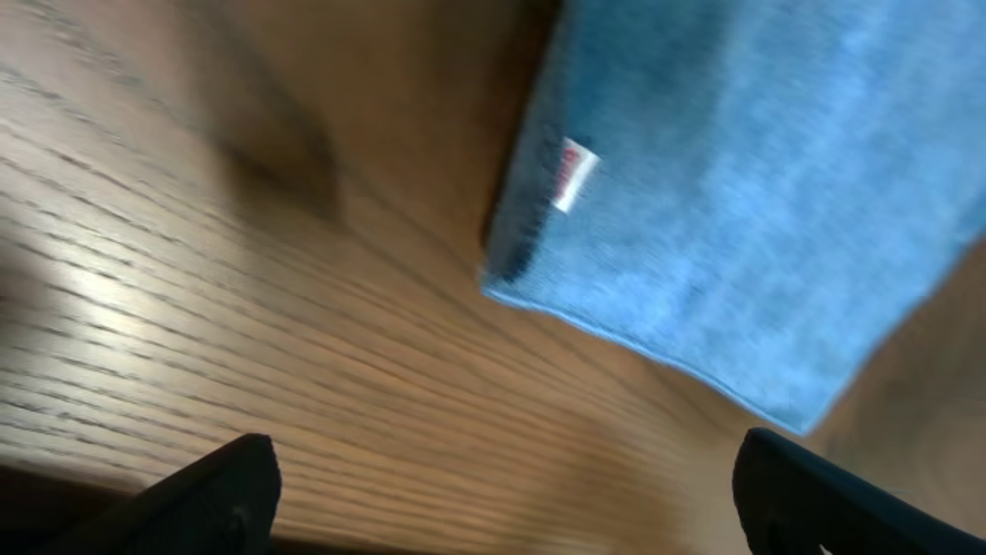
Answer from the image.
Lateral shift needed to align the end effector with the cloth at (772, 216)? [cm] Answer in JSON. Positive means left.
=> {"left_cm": -11.9}
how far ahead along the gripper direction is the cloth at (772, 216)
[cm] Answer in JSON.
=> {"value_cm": 13.3}
